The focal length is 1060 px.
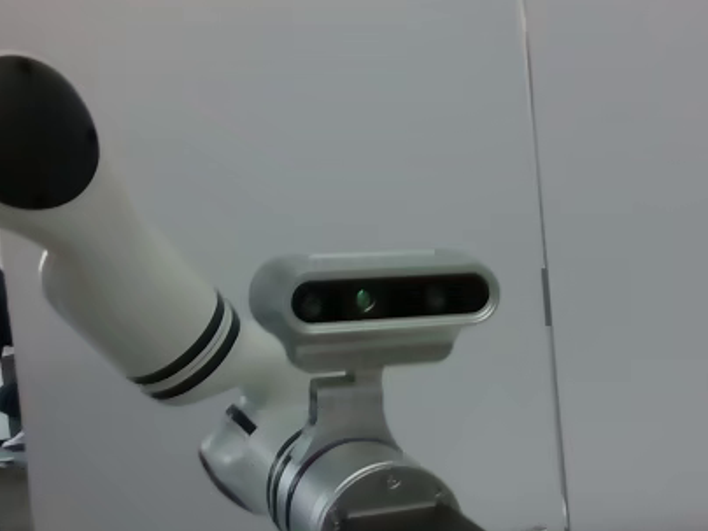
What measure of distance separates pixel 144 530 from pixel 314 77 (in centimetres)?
36.3

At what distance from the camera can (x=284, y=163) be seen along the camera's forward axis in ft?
2.63

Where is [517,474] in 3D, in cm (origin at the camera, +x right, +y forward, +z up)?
(12.4, 79.4, -15.8)

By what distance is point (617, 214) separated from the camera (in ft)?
2.58

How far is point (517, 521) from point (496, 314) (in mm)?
157

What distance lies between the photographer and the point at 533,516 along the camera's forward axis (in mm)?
791

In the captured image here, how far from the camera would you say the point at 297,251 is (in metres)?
0.80

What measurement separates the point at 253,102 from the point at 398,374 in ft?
0.76

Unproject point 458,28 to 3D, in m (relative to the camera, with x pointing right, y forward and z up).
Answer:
(0.078, 0.791, 0.175)

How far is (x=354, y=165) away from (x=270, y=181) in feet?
0.21

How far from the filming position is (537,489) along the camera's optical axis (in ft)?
2.60

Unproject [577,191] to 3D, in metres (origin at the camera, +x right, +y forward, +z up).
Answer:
(0.167, 0.788, 0.055)

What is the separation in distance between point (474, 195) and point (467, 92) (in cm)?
7.7

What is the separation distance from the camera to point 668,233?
2.572 feet

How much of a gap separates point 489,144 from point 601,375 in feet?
0.64

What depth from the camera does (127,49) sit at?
0.81m

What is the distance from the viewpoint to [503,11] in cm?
78.8

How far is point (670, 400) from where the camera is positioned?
78.7 centimetres
